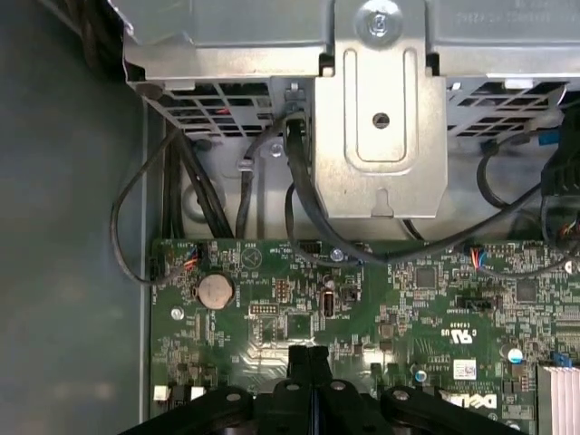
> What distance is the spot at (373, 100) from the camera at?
~5.2 in
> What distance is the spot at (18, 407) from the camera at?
~4.5 in
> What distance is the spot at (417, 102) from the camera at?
~5.2 in
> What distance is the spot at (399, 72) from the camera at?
~5.2 in
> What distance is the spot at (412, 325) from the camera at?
~8.2 in
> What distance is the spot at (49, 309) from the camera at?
~5.1 in
